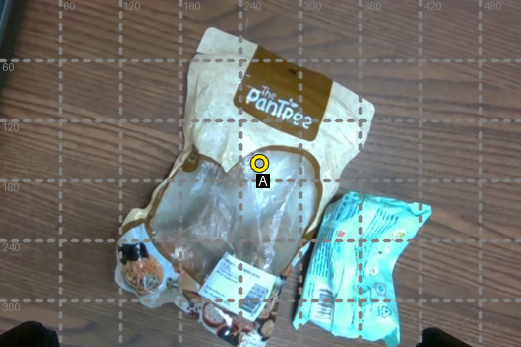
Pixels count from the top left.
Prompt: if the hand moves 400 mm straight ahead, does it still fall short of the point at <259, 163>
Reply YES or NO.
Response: NO.

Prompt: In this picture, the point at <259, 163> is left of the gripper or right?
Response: Right.

